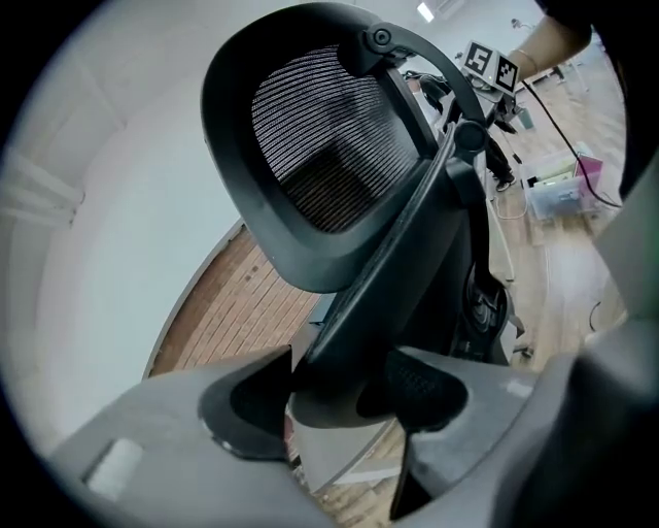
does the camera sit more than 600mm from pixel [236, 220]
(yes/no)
yes
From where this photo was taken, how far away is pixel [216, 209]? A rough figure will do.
approx. 758mm
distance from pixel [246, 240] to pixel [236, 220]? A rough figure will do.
approx. 150mm
